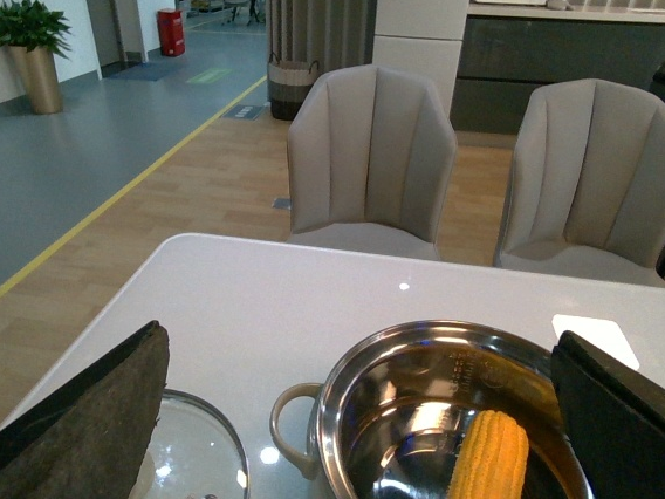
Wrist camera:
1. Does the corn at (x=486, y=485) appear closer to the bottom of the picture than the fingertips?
yes
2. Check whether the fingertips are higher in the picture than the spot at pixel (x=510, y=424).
yes
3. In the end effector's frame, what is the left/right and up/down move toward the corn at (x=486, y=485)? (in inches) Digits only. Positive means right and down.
(+3.9, +8.1)
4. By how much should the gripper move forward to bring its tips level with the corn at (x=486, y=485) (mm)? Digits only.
98
